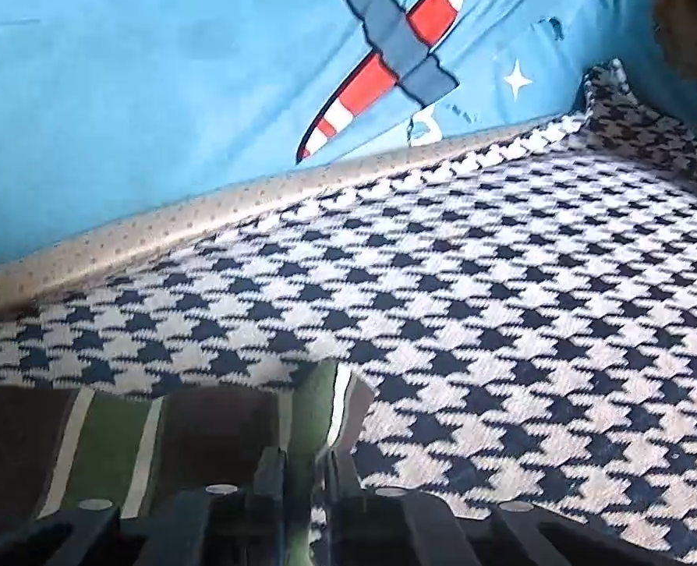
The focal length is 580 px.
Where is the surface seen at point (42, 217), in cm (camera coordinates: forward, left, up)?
(27.9, 16.2, 3.8)

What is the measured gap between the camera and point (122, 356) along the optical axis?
226mm

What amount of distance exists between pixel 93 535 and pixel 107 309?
0.196 meters

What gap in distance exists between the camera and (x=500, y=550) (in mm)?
79

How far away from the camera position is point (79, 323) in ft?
0.798

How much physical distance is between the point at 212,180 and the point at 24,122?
0.372 feet

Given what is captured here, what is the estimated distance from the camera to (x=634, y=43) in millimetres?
439

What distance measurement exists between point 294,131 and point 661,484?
27.6 centimetres

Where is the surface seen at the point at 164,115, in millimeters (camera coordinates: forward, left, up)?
(305, 101, 95)

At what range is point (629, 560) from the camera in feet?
0.225

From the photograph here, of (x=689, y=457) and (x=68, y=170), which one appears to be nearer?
(x=689, y=457)

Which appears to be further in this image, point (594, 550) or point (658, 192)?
point (658, 192)

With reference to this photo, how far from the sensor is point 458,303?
25.6 centimetres

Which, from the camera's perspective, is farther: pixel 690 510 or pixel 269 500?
pixel 690 510

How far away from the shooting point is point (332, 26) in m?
0.347

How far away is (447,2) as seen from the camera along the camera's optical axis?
38.7 centimetres

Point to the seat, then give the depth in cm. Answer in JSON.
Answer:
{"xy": [574, 371], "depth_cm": 22.2}

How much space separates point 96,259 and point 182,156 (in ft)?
0.255
